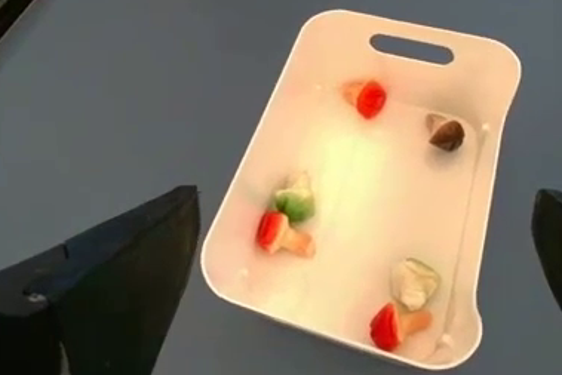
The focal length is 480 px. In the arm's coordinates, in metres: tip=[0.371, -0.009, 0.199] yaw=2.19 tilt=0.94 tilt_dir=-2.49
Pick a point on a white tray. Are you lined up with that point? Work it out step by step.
White tray: at (402, 193)
Going straight down, the gripper lands at: (356, 355)
Error right in the image ≈ 0.035 m
Error up in the image ≈ 0.104 m
Image right, in the arm's axes = (cos(yaw), sin(yaw)) = (cos(2.19), sin(2.19)) = (-0.580, 0.814)
Image up, in the arm's axes = (-sin(yaw), cos(yaw)) = (-0.814, -0.580)
Move = error right × image right + error up × image up = 0.035 × (-0.580, 0.814) + 0.104 × (-0.814, -0.580) = (-0.105, -0.032) m
Goal = tip + move = (0.371, -0.009) + (-0.105, -0.032) = (0.266, -0.041) m
Distance to move = √((-0.105)² + (-0.032)²) = 0.110 m
Lined up (within 0.02 m)? 0.110 ≥ 0.02, so no
